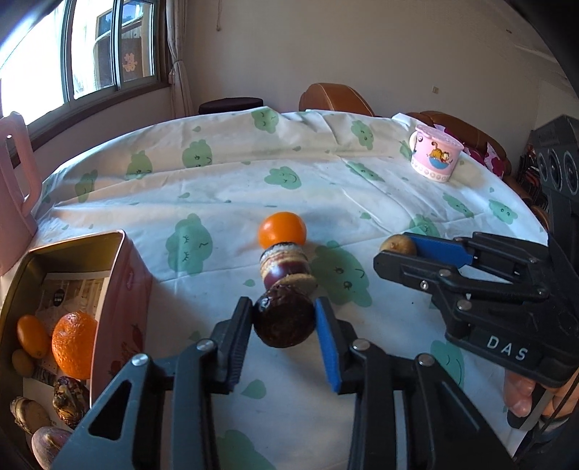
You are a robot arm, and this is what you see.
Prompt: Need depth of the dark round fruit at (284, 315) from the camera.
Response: 11.2 cm

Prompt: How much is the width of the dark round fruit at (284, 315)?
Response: 3.4 cm

